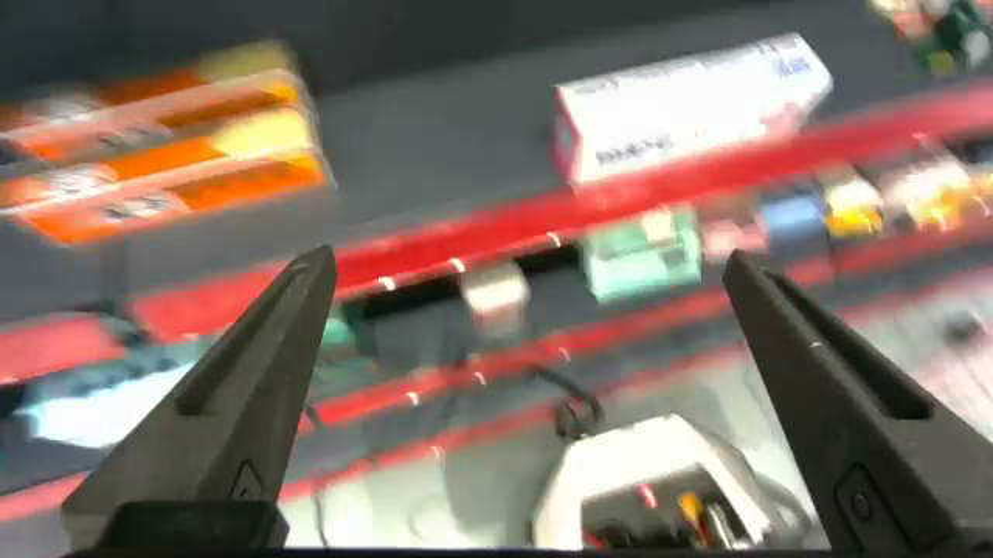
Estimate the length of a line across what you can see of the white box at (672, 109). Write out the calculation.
Physical size ~ 19.2 cm
Endpoints: (554, 140), (826, 69)
Apparent size = sqrt((826 - 554)**2 + (140 - 69)**2) = 281 px
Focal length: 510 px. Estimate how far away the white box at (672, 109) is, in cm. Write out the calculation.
Depth = focal length * physical size / apparent size = 510 * 19.2 / 281 = 34.8 cm
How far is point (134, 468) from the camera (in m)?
0.07
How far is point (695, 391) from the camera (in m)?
1.23
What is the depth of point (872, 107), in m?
0.41
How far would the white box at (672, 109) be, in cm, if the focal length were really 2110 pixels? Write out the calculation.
Depth = focal length * physical size / apparent size = 2110 * 19.2 / 281 = 144.2 cm
